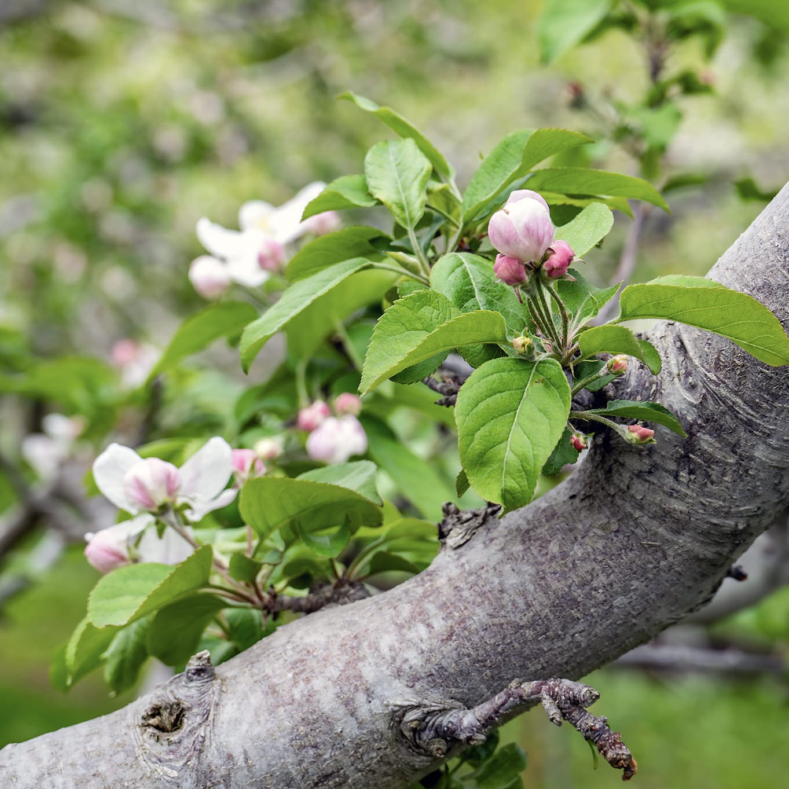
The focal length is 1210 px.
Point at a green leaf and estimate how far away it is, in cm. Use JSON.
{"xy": [510, 425], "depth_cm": 40.4}
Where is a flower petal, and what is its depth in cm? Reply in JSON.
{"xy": [115, 474], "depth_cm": 50.4}
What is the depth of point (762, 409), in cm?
41.6
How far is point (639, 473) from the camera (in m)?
0.432
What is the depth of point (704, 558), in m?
0.439
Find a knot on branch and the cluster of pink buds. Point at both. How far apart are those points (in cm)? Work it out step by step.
Knot on branch: at (498, 709), depth ≈ 41.5 cm
Cluster of pink buds: at (527, 240), depth ≈ 40.9 cm
Offset across the image ≈ 16.0 cm
Depth offset = 41.5 − 40.9 = 0.6 cm
Total distance = √(offset across the image² + depth offset²) = √(16.0² + 0.6²) = 16.0 cm
